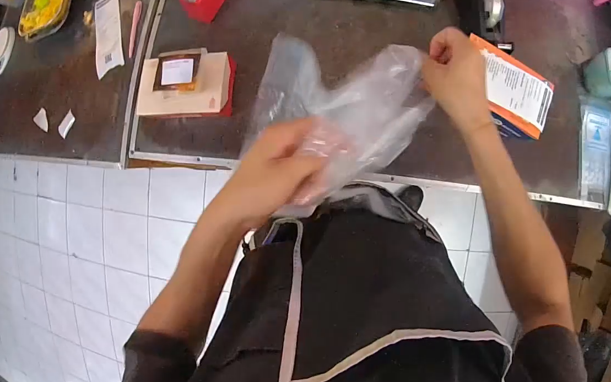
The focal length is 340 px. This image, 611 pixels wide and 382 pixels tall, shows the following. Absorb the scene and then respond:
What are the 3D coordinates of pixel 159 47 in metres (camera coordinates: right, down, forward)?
(-0.318, -0.304, 0.629)

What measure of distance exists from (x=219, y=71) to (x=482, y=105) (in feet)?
1.398

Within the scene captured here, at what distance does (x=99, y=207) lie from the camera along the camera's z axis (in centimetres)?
153.5

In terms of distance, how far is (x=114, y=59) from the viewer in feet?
2.059

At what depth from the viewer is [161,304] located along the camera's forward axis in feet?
1.043

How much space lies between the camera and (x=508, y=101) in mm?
442

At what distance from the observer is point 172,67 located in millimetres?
512

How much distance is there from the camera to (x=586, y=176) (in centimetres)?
54.5

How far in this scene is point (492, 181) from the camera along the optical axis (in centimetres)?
30.8

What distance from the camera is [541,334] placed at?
0.248 metres

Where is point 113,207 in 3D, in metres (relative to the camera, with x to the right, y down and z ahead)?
(-0.992, 0.081, 1.531)

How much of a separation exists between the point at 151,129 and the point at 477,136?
0.599m

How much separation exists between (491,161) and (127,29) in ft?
2.498

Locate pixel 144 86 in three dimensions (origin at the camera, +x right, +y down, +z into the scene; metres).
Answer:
(-0.315, -0.200, 0.580)

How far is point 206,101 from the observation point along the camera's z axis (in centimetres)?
57.0
